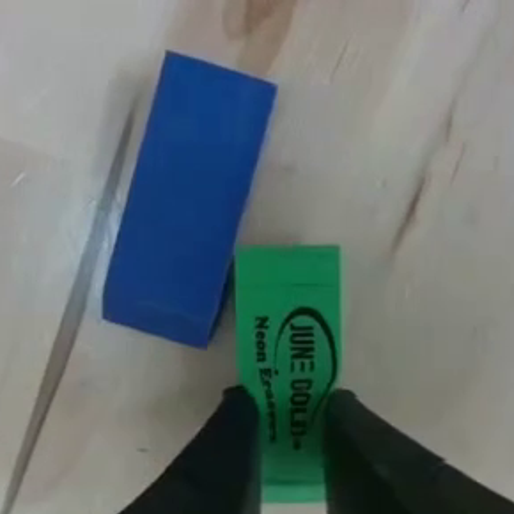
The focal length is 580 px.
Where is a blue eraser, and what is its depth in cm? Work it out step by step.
Position in the image: (208, 121)
Opposite edges: (152, 333), (222, 67)
Size in the image = sqrt((222 - 152)**2 + (333 - 67)**2) = 275 px
True size ~ 4.6 cm
Depth = focal length * true size / size in the image = 580 * 4.6 / 275 = 9.7 cm
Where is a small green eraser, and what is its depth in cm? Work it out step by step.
Position in the image: (288, 275)
Opposite edges: (286, 248), (291, 503)
Size in the image = sqrt((291 - 286)**2 + (503 - 248)**2) = 255 px
True size ~ 4.5 cm
Depth = focal length * true size / size in the image = 580 * 4.5 / 255 = 10.2 cm
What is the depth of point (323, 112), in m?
0.101
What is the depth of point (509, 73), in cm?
10.1
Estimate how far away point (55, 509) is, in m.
0.108
